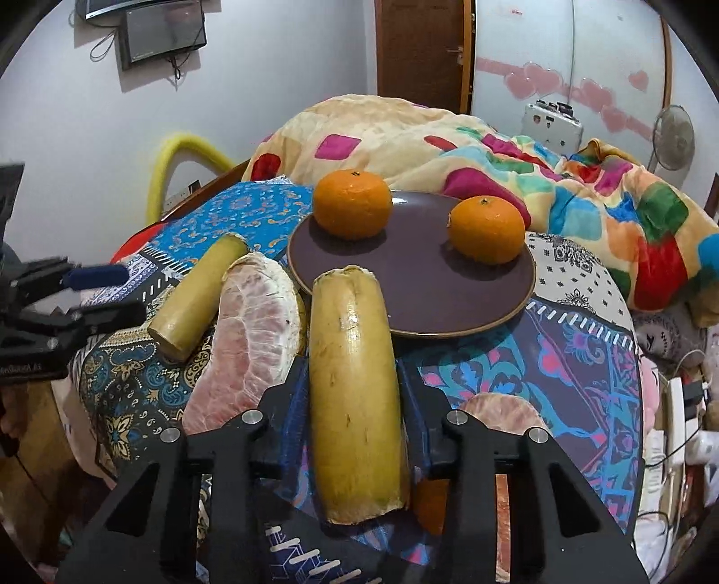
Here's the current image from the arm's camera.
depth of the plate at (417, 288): 19.2 cm
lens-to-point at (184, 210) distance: 55.4 cm
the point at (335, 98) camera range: 66.9 cm
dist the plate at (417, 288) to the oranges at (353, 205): 7.8 cm
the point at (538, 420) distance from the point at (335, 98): 87.5 cm
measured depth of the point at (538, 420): 10.2 cm
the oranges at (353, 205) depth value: 20.2 cm
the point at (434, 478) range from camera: 6.4 cm
